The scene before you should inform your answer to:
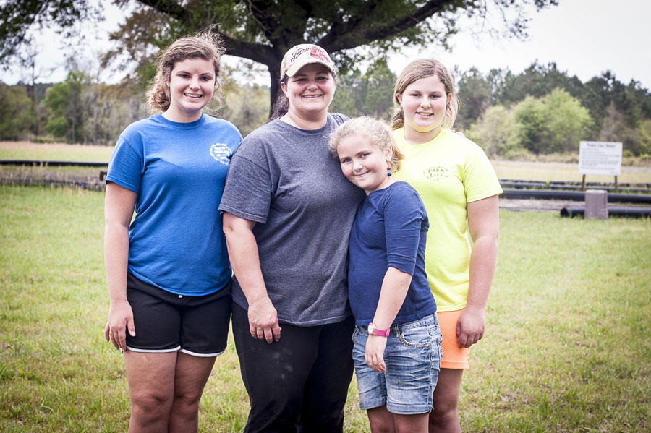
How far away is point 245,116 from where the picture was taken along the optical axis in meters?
46.9

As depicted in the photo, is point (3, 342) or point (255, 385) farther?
point (3, 342)

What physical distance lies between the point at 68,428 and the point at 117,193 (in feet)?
6.67

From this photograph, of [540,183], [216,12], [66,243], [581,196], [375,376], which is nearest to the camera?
[375,376]

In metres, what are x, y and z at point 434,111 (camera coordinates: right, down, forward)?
(0.52, -0.50, 2.46)

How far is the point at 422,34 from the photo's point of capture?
15453 millimetres

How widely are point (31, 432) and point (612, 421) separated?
13.1 ft

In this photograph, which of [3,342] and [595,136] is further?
[595,136]

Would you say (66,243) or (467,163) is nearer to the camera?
(467,163)

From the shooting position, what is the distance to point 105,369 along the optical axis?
4.33 m

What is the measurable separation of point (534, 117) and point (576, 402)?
2638 inches

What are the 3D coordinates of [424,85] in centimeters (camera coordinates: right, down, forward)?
(47, -63, 246)

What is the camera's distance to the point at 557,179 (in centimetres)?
2880

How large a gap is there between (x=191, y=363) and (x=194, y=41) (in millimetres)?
1530

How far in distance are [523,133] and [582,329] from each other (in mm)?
62700

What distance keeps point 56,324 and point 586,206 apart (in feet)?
41.9

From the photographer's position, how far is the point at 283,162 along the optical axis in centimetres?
229

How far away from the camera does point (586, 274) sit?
7984 millimetres

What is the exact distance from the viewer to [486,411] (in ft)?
12.7

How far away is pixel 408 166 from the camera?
248cm

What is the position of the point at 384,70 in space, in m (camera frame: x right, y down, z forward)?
(1.97, -4.89, 17.27)

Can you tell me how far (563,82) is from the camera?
74.4 m

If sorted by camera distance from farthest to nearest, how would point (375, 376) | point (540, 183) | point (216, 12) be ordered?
point (540, 183) > point (216, 12) > point (375, 376)
